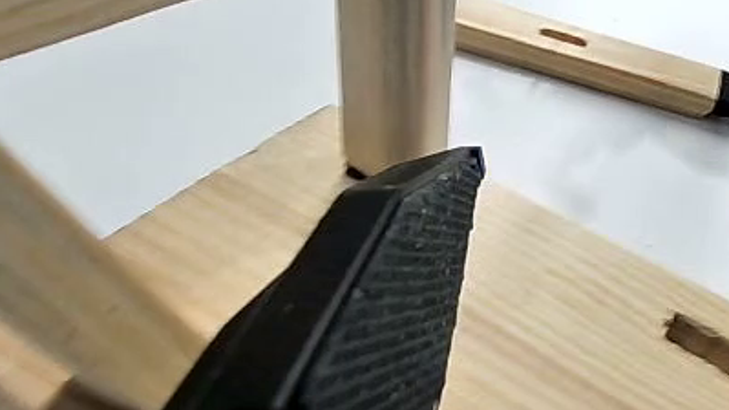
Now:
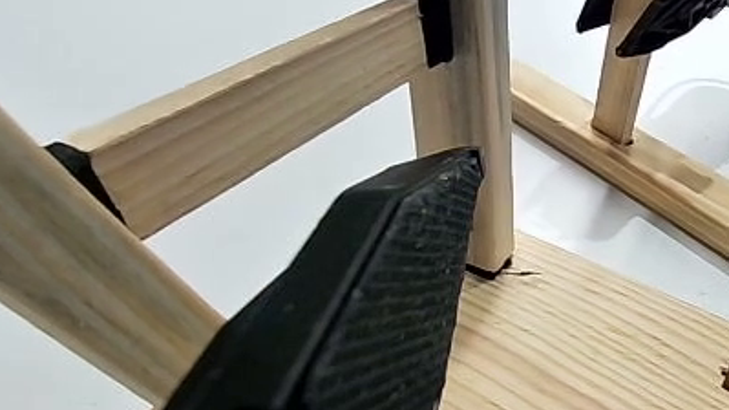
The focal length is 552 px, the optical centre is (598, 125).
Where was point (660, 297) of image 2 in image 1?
[603, 243]
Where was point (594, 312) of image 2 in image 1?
[531, 252]
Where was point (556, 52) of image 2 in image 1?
out of view
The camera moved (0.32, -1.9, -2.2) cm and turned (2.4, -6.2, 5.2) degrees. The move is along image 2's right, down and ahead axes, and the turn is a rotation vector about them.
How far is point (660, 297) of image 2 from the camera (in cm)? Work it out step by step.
Same point in image 1: (603, 243)
Lens distortion: small
Without the rotation = (603, 243) rotated by (-2.4, 6.2, -5.2) degrees = (675, 265)
Parallax in y = 265 - 297 = -32 px
Pixels from centre = 265 - 125 = 140 px
Depth = (focal length × move down - pixels from centre × move ahead) / parallax = (552 × (-1.9) - 140 × (-2.2)) / (-32) = (-1048.8 - (-308)) / (-32) = -740.8 / (-32) = 23.1 cm
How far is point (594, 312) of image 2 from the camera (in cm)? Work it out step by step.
Same point in image 1: (531, 252)
Lens distortion: small
Without the rotation = (531, 252) rotated by (-2.4, 6.2, -5.2) degrees = (603, 279)
Parallax in y = 279 - 312 = -33 px
Pixels from centre = 279 - 125 = 154 px
Depth = (focal length × move down - pixels from centre × move ahead) / parallax = (552 × (-1.9) - 154 × (-2.2)) / (-33) = (-1048.8 - (-338.8)) / (-33) = -710 / (-33) = 21.5 cm
